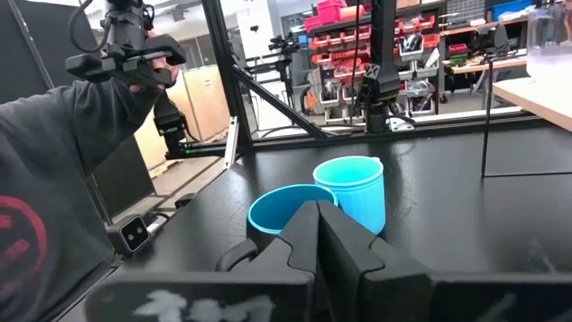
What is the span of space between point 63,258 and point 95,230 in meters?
0.063

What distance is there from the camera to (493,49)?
2447mm

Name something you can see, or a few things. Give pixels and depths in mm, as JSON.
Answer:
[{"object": "dark sleeve", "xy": [114, 114], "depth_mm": 496}]

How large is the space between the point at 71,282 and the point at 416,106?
2402mm

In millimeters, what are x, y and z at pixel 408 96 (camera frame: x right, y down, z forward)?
(951, -521, 2248)

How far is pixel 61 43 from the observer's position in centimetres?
222.5

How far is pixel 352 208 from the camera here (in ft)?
1.129

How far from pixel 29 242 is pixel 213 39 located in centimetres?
56.8

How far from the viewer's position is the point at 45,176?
439mm

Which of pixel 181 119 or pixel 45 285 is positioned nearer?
pixel 45 285

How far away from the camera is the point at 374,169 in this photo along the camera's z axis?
371 mm

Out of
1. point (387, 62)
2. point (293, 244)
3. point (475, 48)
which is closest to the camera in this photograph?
point (293, 244)

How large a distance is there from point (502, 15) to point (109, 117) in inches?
163.16

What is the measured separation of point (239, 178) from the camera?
657 mm

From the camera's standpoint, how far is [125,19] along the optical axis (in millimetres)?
412

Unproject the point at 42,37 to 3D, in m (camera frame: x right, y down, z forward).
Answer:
(-1.808, -0.929, 2.117)

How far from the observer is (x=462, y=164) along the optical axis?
20.21 inches

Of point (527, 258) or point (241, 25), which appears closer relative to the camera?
point (527, 258)
